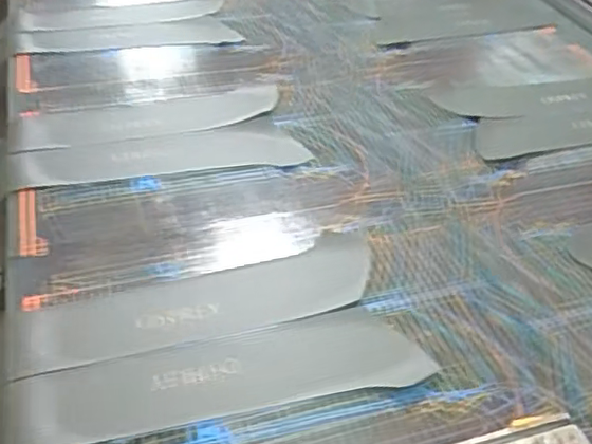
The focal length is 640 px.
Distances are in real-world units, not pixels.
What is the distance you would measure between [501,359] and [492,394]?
0.050 m

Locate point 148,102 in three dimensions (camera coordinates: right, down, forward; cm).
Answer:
(-24.4, -19.9, 105.3)

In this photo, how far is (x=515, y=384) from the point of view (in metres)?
0.668

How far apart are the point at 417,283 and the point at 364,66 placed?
554mm

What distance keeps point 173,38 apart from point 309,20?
0.289 m

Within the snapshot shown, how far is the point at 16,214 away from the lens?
0.836 m

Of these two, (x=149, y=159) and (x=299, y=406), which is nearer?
(x=299, y=406)

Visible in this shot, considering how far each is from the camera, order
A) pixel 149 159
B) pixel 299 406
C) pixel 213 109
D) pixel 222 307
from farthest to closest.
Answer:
pixel 213 109 > pixel 149 159 > pixel 222 307 > pixel 299 406

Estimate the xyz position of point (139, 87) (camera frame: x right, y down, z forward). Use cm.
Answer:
(-26.9, -23.1, 109.1)

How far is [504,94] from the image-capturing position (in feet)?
3.762

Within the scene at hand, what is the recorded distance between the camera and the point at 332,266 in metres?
0.775

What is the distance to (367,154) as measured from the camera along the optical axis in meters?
0.972

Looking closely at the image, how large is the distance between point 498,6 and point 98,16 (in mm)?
877

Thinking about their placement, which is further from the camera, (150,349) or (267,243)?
(267,243)

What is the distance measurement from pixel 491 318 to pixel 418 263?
0.114m

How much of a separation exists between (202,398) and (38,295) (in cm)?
22.9

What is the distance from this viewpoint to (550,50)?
4.307 feet

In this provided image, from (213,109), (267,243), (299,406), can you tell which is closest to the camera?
(299,406)

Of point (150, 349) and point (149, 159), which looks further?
point (149, 159)

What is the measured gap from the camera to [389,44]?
1258mm

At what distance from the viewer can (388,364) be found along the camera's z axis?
0.671 m

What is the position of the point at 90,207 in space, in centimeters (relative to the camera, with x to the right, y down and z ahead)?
(-26.9, -1.9, 83.3)

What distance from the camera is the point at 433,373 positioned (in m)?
0.666
